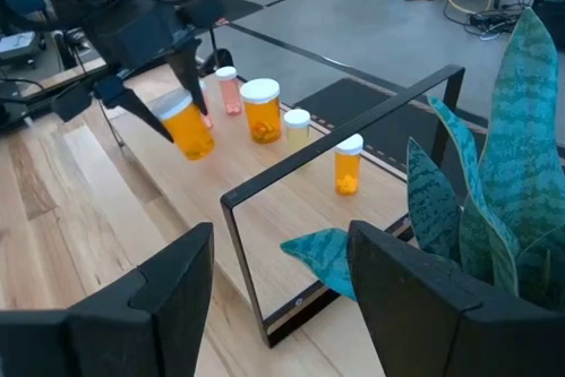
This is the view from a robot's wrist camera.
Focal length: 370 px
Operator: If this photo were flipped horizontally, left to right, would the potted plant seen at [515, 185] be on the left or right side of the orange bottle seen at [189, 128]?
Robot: left
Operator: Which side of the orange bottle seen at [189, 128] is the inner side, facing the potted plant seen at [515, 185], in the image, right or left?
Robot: right
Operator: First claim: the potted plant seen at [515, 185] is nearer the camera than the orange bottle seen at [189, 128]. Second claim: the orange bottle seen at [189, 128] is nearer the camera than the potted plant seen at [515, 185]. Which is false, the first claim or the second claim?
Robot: the second claim
